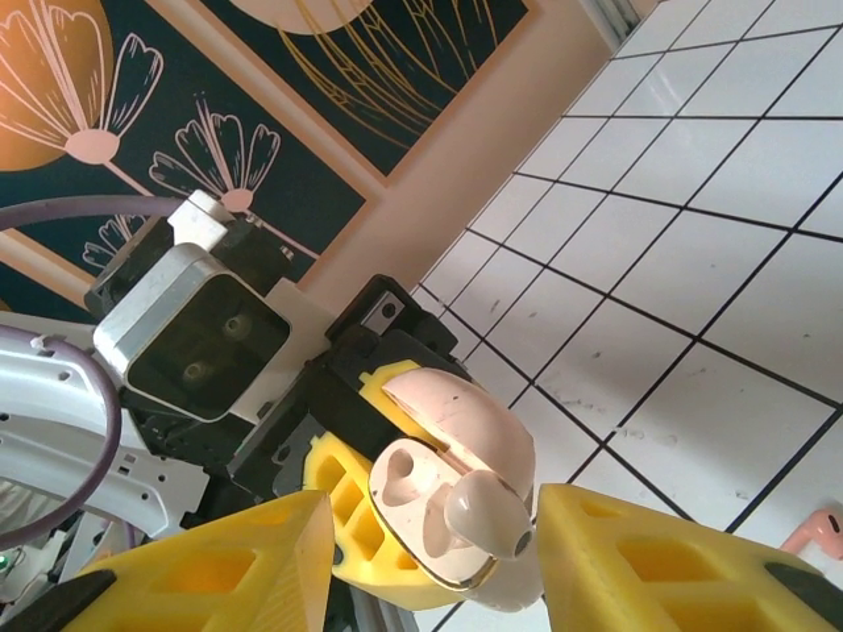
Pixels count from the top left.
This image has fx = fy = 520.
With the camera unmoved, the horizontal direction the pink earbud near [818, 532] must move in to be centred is left.
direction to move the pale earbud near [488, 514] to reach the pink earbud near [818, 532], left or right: right
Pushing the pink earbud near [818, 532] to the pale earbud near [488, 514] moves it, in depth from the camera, closer
